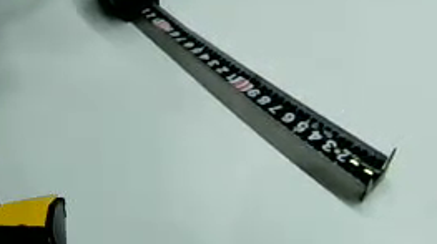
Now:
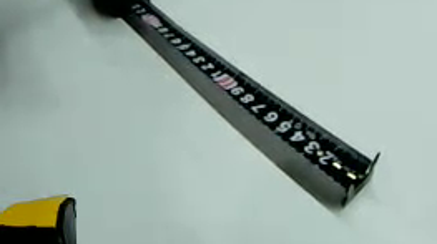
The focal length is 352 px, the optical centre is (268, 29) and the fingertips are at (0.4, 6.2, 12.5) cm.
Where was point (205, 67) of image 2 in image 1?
[219, 70]
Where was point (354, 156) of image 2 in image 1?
[371, 153]
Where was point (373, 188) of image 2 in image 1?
[388, 183]
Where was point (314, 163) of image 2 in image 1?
[333, 161]
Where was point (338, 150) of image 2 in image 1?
[355, 148]
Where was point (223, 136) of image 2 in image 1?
[238, 137]
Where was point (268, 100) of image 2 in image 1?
[284, 101]
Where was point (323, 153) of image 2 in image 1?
[340, 151]
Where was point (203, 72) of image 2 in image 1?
[218, 75]
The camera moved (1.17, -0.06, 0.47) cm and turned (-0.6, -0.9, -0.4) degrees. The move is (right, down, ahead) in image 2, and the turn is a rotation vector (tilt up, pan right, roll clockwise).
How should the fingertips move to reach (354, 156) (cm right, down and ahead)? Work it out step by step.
Same point in image 1: (371, 153)
Lens distortion: too large to triangulate
Estimated depth ≈ 15.4 cm
Right of the camera ≈ 4.1 cm
Down from the camera ≈ 6.0 cm
Offset = (right, down, depth) - fingertips = (4.1, 6.0, 15.4) - (0.4, 6.2, 12.5) = (3.7, -0.2, 2.9) cm
Would closing now pinch that exact spot? no
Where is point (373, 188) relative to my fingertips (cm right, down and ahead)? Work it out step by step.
Same point in image 1: (388, 183)
Lens distortion: too large to triangulate
Estimated depth ≈ 15.5 cm
Right of the camera ≈ 5.1 cm
Down from the camera ≈ 7.8 cm
Offset = (right, down, depth) - fingertips = (5.1, 7.8, 15.5) - (0.4, 6.2, 12.5) = (4.7, 1.6, 3.0) cm
Would closing now pinch that exact spot? no
